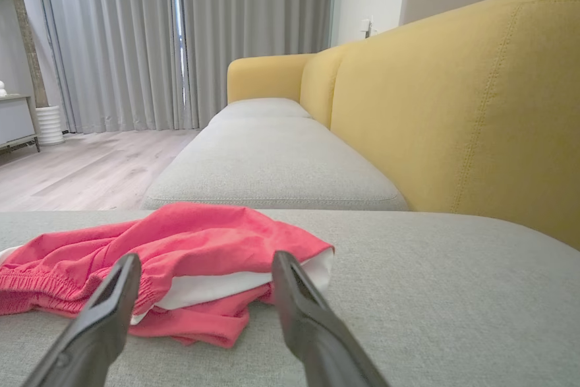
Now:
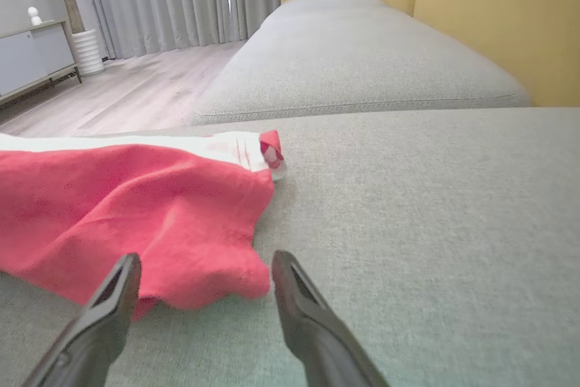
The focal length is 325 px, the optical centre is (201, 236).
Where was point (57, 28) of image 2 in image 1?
[21, 101]
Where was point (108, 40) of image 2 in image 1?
[70, 116]
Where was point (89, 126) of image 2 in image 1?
[43, 194]
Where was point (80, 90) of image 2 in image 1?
[37, 158]
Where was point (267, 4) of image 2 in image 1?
[216, 101]
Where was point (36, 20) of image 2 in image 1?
[1, 92]
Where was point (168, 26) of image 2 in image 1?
[128, 110]
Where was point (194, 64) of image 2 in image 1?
[150, 146]
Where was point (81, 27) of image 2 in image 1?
[45, 103]
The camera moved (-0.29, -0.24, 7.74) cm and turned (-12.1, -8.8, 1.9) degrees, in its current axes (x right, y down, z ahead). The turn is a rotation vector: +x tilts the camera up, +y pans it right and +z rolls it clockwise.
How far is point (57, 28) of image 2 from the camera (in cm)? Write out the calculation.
In image 1: (21, 101)
Lens distortion: small
Without the rotation = (21, 101) rotated by (12.1, 8.8, -1.9) degrees = (60, 32)
Parallax in y = 32 - 28 = 4 px, too small to triangulate
Depth by eye ≈ 252.2 cm
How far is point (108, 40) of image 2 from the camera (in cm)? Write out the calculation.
In image 1: (70, 116)
Lens distortion: small
Without the rotation = (70, 116) rotated by (12.1, 8.8, -1.9) degrees = (110, 43)
Parallax in y = 43 - 40 = 3 px, too small to triangulate
Depth by eye ≈ 355.0 cm
